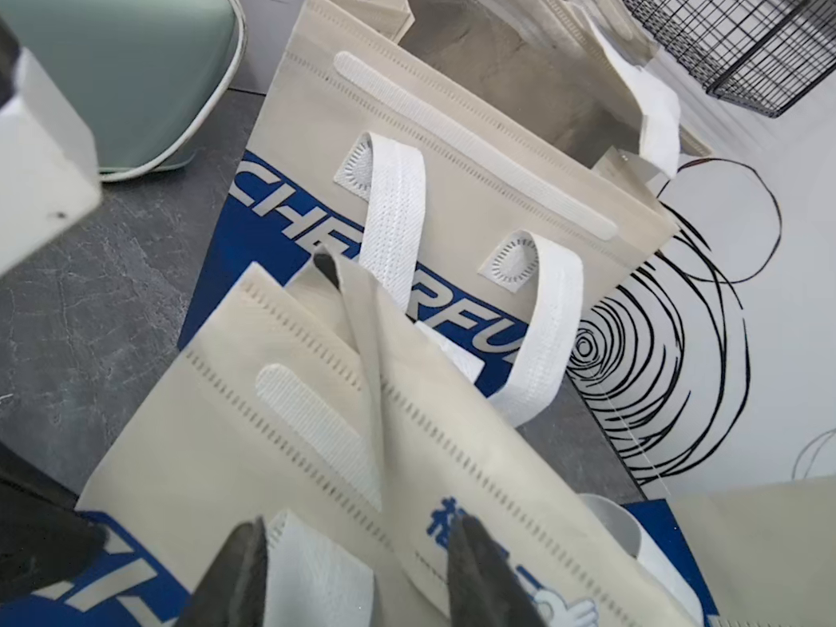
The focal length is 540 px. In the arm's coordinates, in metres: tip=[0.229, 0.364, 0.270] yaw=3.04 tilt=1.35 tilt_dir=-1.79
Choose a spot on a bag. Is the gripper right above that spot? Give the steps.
Bag: pixel (509, 194)
Going straight down, the gripper lands at: (293, 602)
Offset right in the image: about 0.083 m
Offset up in the image: about 0.163 m
Image right, in the arm's axes = (cos(yaw), sin(yaw)) = (cos(3.04), sin(3.04)) = (-0.995, 0.101)
Image up, in the arm's axes = (-sin(yaw), cos(yaw)) = (-0.101, -0.995)
Move = offset right * image right + offset up * image up = 0.083 * (-0.995, 0.101) + 0.163 * (-0.101, -0.995) = (-0.099, -0.154) m
New position = tip + move = (0.229, 0.364) + (-0.099, -0.154) = (0.130, 0.210) m
Length of the move = sqrt((-0.099)^2 + (-0.154)^2) = 0.183 m
Lined up (within 0.02 m)? 0.183 >= 0.02, so no
